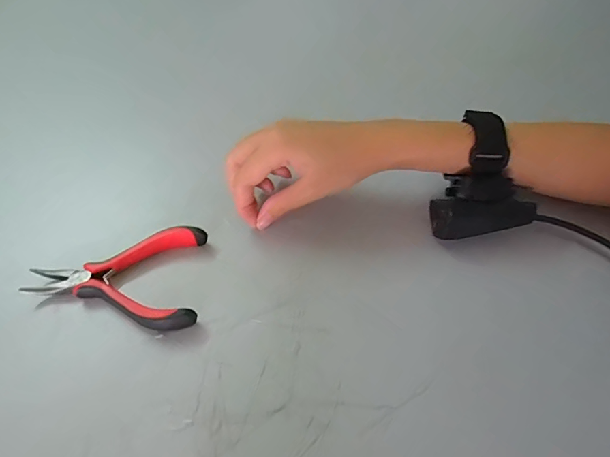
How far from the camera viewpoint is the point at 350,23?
3.827ft

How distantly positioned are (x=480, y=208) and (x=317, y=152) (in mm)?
125

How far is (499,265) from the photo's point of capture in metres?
0.299

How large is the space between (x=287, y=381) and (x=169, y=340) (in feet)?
0.268

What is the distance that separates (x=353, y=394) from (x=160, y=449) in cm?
11.2

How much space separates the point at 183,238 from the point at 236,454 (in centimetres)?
15.3

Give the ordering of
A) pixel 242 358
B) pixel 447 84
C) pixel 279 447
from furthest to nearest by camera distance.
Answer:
pixel 447 84 > pixel 242 358 > pixel 279 447

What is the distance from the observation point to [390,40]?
114.8 centimetres

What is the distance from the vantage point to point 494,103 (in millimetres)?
1106

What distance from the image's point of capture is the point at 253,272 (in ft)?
0.944

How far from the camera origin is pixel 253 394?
231 millimetres

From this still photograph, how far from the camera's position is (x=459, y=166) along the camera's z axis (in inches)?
11.52

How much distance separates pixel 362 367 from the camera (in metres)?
0.241

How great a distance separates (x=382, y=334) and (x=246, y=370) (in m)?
0.089

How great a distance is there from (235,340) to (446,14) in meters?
1.013

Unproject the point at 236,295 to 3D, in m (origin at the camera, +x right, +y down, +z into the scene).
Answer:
(-0.048, 0.047, 0.275)

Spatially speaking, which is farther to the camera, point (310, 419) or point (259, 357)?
point (259, 357)

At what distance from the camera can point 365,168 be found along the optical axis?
30.0 centimetres

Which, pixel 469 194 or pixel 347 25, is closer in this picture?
pixel 469 194

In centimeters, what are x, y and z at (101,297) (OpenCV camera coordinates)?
(-13.7, 4.6, 26.7)

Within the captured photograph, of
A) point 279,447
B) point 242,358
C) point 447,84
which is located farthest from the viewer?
point 447,84

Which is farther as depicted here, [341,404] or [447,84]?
[447,84]

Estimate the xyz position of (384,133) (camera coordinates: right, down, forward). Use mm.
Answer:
(59, -71, 299)
